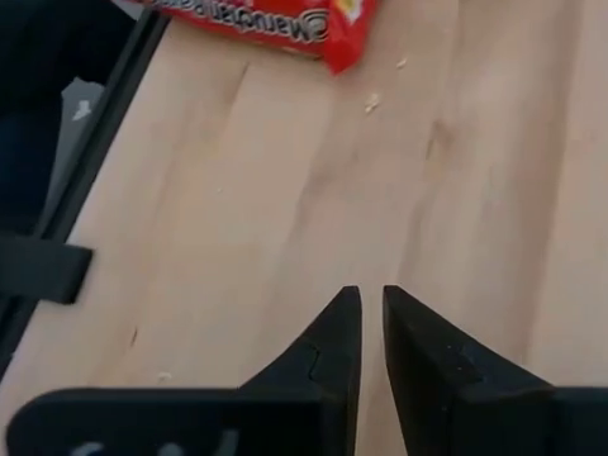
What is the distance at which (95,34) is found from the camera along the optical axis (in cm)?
24.0

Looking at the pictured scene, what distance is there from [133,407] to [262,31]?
0.186 meters

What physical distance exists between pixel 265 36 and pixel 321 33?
3.0 cm

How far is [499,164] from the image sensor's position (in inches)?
6.02

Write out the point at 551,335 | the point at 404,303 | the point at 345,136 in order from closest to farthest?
1. the point at 404,303
2. the point at 551,335
3. the point at 345,136

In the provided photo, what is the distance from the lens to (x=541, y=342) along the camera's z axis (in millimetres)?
129

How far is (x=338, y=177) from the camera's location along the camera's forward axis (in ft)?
0.553

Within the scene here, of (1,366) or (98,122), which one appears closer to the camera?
(1,366)

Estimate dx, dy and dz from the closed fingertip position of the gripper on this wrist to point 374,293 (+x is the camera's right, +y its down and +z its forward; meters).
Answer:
(0.007, 0.005, 0.041)

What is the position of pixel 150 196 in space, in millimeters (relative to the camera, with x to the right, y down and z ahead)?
(-69, -14, 190)

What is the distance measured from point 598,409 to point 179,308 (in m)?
0.156

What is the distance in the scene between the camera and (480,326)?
0.446ft

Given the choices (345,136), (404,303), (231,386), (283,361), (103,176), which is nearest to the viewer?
(283,361)

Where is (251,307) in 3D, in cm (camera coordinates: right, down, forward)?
(-2.0, 3.1, 16.0)

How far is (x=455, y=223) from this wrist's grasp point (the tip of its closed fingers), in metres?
0.060

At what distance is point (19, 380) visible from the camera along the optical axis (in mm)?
176

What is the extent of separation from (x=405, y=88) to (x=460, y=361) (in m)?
0.140

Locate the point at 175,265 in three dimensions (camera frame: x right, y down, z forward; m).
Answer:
(-0.053, 0.016, 0.175)

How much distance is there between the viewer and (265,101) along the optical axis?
19.2 centimetres

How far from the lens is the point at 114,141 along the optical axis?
20.7cm

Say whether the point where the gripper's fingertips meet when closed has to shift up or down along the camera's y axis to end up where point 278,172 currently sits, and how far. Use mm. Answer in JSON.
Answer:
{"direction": "up", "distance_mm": 43}

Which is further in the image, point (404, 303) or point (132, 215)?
point (132, 215)

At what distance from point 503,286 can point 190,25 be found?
7.88 inches

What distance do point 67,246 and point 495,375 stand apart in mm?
183

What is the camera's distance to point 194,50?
0.215 meters

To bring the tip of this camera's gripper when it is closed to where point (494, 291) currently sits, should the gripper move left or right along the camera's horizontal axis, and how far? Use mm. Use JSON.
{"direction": "right", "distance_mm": 48}

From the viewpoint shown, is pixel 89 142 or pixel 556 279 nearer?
pixel 556 279
